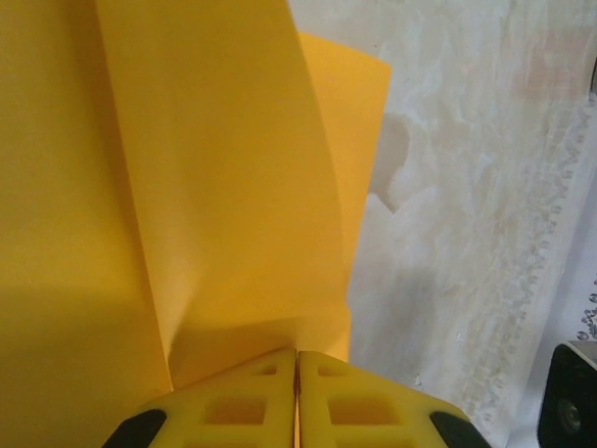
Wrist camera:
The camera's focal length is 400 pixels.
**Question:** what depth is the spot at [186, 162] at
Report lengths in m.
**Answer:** 0.067 meters

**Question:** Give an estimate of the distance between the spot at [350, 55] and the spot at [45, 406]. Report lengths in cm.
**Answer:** 9.1 centimeters

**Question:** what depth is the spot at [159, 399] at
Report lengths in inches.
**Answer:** 2.7 inches

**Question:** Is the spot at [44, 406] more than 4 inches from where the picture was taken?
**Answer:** No

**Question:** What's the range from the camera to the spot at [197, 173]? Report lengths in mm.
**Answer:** 69 millimeters

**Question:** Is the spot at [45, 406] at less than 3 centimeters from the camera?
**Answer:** No

